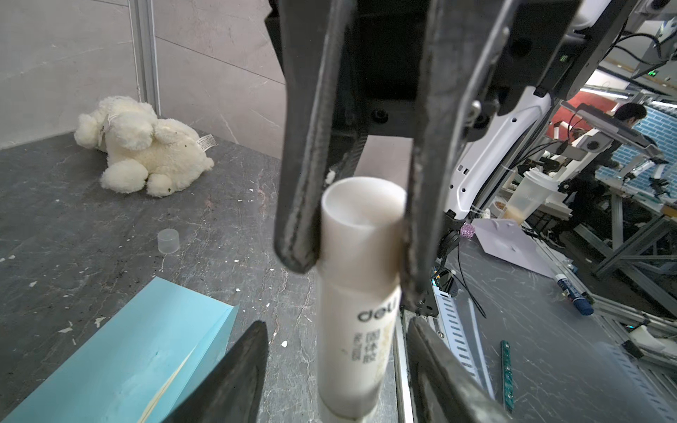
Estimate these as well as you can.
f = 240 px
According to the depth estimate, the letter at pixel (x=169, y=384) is 235 millimetres from the camera.
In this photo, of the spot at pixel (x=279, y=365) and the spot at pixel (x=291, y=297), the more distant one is the spot at pixel (x=291, y=297).
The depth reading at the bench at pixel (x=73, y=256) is 301 millimetres.
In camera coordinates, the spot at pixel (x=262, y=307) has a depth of 327 millimetres.
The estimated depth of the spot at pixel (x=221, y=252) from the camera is 377 millimetres.
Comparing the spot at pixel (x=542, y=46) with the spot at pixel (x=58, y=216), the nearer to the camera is the spot at pixel (x=542, y=46).
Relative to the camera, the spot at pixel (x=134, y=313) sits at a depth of 274 millimetres.
